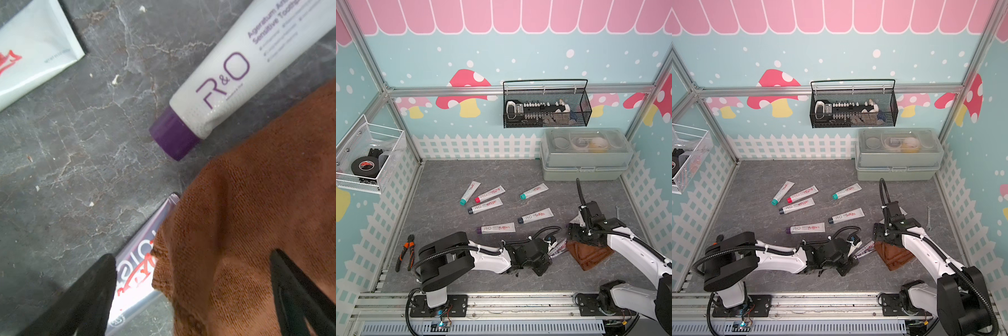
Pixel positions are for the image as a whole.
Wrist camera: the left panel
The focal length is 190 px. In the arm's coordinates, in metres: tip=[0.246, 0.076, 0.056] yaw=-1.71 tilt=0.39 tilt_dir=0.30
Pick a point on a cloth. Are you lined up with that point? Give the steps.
Cloth: at (319, 204)
Spot straight below the gripper: (203, 227)
Gap right in the picture: about 0.071 m
Gap up in the picture: about 0.027 m
Picture right, in the arm's axes = (cos(yaw), sin(yaw)) = (cos(-1.71), sin(-1.71)) = (-0.139, -0.990)
Picture up, in the arm's axes = (-sin(yaw), cos(yaw)) = (0.990, -0.139)
Move = gap right * picture right + gap up * picture up = 0.071 * (-0.139, -0.990) + 0.027 * (0.990, -0.139) = (0.017, -0.074) m
New position = tip + move = (0.246, 0.076) + (0.017, -0.074) = (0.263, 0.002) m
Distance to move = sqrt(0.017^2 + (-0.074)^2) = 0.076 m
Lined up (within 0.02 m)? 0.076 >= 0.02, so no
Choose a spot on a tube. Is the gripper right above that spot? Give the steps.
Tube: at (142, 271)
Spot straight below the gripper: (203, 227)
Gap right in the picture: about -0.052 m
Gap up in the picture: about -0.041 m
Picture right, in the arm's axes = (cos(yaw), sin(yaw)) = (cos(-1.71), sin(-1.71)) = (-0.139, -0.990)
Picture up, in the arm's axes = (-sin(yaw), cos(yaw)) = (0.990, -0.139)
Move = gap right * picture right + gap up * picture up = -0.052 * (-0.139, -0.990) + (-0.041) * (0.990, -0.139) = (-0.033, 0.057) m
New position = tip + move = (0.246, 0.076) + (-0.033, 0.057) = (0.213, 0.133) m
Distance to move = sqrt((-0.033)^2 + 0.057^2) = 0.066 m
Lined up (within 0.02 m)? 0.066 >= 0.02, so no
